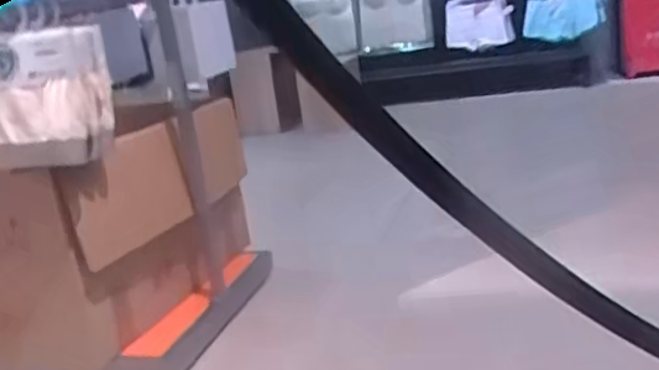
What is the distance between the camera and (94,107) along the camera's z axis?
3.160ft

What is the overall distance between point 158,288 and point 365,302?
0.550 m

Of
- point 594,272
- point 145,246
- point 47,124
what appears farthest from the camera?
point 594,272

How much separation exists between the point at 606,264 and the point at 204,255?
2.700 ft

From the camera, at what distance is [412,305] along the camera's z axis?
1.257 m

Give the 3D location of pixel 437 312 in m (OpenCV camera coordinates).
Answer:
(0.193, 0.228, 1.264)

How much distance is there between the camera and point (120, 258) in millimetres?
1136

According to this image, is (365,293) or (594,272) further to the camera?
(365,293)

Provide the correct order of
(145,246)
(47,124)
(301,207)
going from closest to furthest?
(47,124) < (145,246) < (301,207)

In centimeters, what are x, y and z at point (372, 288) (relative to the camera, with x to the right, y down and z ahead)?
(9.8, 23.6, 160.2)

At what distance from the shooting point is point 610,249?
5.043 ft

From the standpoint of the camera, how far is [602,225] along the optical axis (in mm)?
1557

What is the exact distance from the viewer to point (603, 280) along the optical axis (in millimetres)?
1384

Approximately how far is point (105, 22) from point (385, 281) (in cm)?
81.5

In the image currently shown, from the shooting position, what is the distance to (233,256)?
141.6cm

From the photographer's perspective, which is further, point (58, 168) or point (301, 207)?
point (301, 207)

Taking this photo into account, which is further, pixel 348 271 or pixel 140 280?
pixel 348 271

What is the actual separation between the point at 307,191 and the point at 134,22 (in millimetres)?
533

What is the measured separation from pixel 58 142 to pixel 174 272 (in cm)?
36.4

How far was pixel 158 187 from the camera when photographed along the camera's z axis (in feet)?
3.677

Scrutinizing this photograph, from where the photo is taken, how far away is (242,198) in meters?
1.436

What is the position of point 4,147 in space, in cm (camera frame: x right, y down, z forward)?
(-42.4, -4.8, 91.3)

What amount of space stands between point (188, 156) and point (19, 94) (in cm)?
32.6
